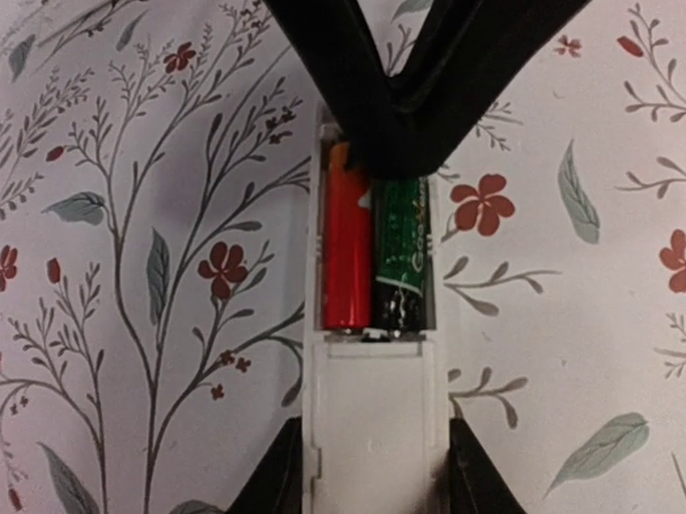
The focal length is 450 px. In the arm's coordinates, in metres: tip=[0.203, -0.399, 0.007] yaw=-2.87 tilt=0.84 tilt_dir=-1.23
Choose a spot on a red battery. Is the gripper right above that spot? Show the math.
Red battery: at (347, 241)
Spot straight below the gripper: (376, 437)
Error right in the image ≈ -0.004 m
Error up in the image ≈ 0.043 m
Image right, in the arm's axes = (cos(yaw), sin(yaw)) = (cos(-2.87), sin(-2.87)) = (-0.963, -0.268)
Image up, in the arm's axes = (-sin(yaw), cos(yaw)) = (0.268, -0.963)
Move = error right * image right + error up * image up = -0.004 * (-0.963, -0.268) + 0.043 * (0.268, -0.963) = (0.015, -0.040) m
New position = tip + move = (0.203, -0.399) + (0.015, -0.040) = (0.218, -0.439) m
Distance to move = sqrt(0.015^2 + (-0.040)^2) = 0.043 m
Lined up (within 0.02 m)? 0.043 >= 0.02, so no
